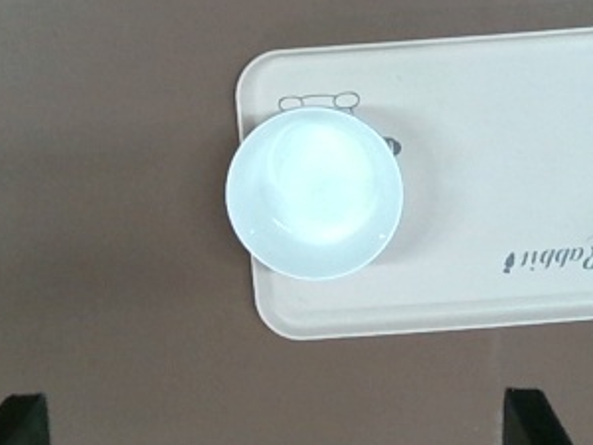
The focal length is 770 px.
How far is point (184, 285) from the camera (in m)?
0.584
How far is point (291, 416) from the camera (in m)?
0.598
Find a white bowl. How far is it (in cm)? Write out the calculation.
Pixel: (315, 177)
Edge pixels: (226, 193), (402, 193)
Size in pixels = 402 - 226 = 176 px
Physical size ≈ 12.0 cm
Depth = focal length · physical size / size in pixels = 770 · 12.0 / 176 = 52.5 cm
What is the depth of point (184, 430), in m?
0.600
